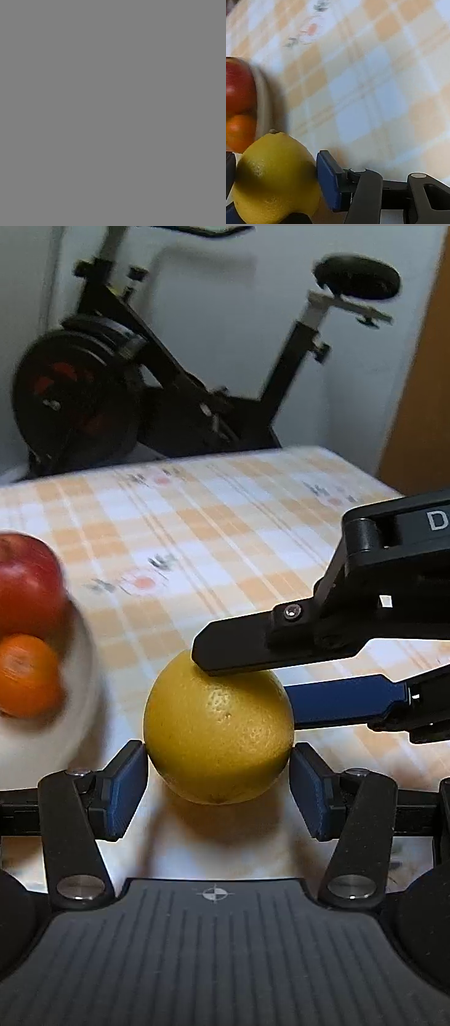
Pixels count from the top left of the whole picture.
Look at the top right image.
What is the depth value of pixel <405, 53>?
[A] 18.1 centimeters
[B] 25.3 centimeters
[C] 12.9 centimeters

A

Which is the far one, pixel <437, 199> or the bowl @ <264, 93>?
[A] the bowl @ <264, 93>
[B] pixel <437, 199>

A

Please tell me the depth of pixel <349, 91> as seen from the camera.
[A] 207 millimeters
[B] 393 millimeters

A

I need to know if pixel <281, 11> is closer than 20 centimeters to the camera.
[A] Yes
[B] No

B

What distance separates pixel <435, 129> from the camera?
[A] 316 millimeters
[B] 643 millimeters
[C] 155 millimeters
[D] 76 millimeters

C

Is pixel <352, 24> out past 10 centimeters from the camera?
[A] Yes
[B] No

A

